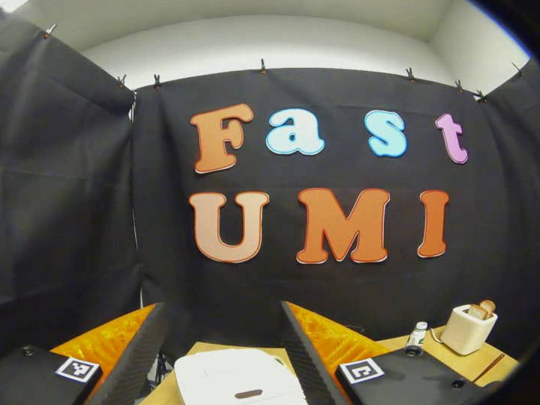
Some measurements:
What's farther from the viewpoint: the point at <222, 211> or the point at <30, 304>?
point at <222, 211>
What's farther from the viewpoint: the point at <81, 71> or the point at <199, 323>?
point at <199, 323>
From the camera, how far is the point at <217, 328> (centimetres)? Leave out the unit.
86.5
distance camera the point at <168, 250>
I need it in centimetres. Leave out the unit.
94.0
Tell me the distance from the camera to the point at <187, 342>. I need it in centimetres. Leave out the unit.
90.3
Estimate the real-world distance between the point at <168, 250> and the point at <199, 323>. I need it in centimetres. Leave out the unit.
39.6
